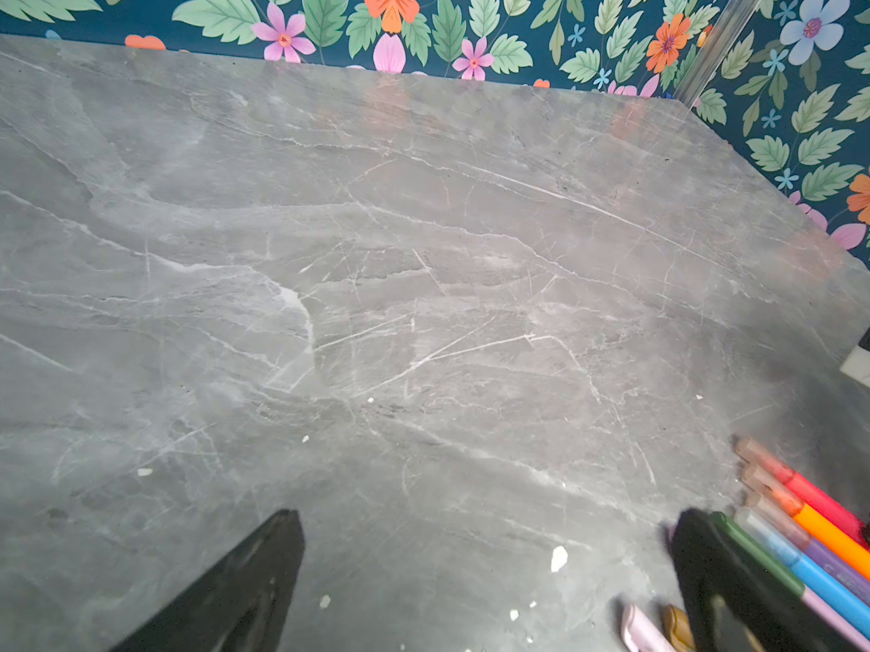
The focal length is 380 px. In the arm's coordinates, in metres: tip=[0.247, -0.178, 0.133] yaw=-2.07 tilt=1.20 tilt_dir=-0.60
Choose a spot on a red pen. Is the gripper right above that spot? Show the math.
Red pen: pixel (754, 453)
Where the gripper would land: (417, 606)
Gap right in the picture ≈ 0.242 m
Gap up in the picture ≈ 0.092 m
Picture right, in the arm's axes = (cos(yaw), sin(yaw)) = (cos(-2.07), sin(-2.07)) = (-0.479, -0.878)
Picture up, in the arm's axes = (-sin(yaw), cos(yaw)) = (0.878, -0.479)
Move = gap right * picture right + gap up * picture up = 0.242 * (-0.479, -0.878) + 0.092 * (0.878, -0.479) = (-0.035, -0.257) m
Target = tip + move = (0.247, -0.178) + (-0.035, -0.257) = (0.212, -0.435) m
Length of the move = sqrt((-0.035)^2 + (-0.257)^2) = 0.259 m
Lined up (within 0.02 m)? 0.259 >= 0.02, so no
